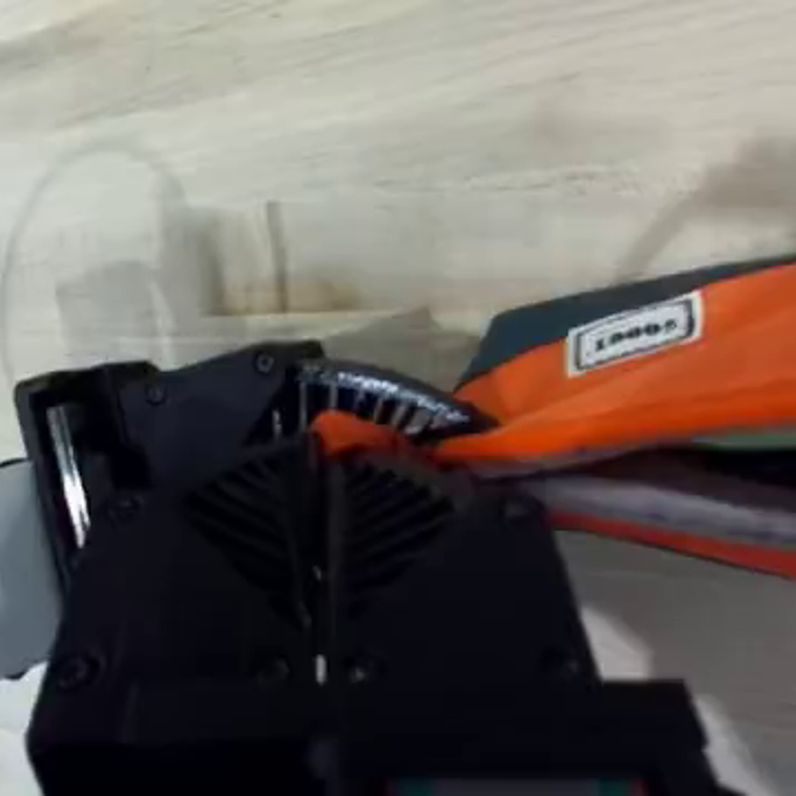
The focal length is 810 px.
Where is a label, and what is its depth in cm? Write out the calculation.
Position in the image: (635, 332)
Endpoints: (567, 353), (701, 313)
Size in pixels = √((701 - 567)² + (353 - 313)²) = 140 px
True size ≈ 3.5 cm
Distance from the camera = focal length · true size / size in pixels = 810 · 3.5 / 140 = 20.2 cm
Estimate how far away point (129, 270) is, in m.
0.371
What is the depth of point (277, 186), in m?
0.328
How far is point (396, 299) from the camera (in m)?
0.307
